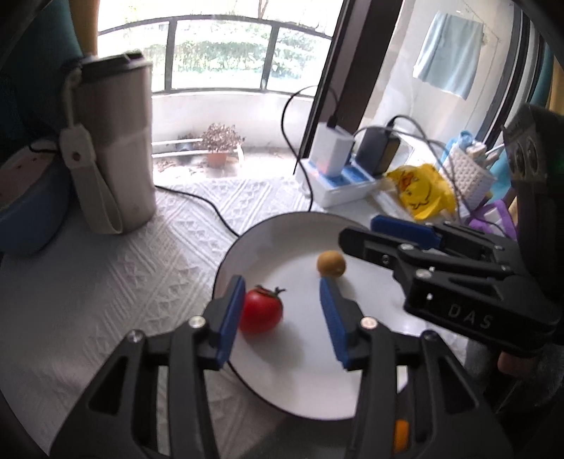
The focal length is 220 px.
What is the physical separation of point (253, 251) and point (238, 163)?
1477 millimetres

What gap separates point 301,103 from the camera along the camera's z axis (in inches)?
63.63

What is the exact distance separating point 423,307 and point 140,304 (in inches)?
7.30

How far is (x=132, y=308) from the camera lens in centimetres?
13.4

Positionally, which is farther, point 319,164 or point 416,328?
point 319,164

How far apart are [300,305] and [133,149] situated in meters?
0.183

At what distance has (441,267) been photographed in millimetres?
79

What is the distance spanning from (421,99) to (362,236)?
6.624 feet

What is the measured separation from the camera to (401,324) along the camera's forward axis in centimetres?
15.6

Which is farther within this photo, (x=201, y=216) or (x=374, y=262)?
(x=201, y=216)

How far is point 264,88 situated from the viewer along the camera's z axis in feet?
4.932

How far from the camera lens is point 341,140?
227 millimetres

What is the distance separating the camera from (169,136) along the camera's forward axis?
4.597 feet

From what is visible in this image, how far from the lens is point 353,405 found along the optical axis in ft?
0.332

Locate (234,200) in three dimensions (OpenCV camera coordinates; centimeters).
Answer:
(-5.2, -3.1, 24.2)

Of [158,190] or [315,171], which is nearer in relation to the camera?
[158,190]

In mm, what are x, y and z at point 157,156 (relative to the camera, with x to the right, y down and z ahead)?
(-946, -551, 1400)

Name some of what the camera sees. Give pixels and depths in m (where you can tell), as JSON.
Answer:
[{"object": "strap", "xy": [78, 146]}, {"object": "blue bowl", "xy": [28, 204]}, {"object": "brown fruit", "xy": [331, 263], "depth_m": 0.174}, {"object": "red cherry tomato", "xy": [261, 310], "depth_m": 0.132}, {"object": "white plate", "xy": [299, 381], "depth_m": 0.123}]
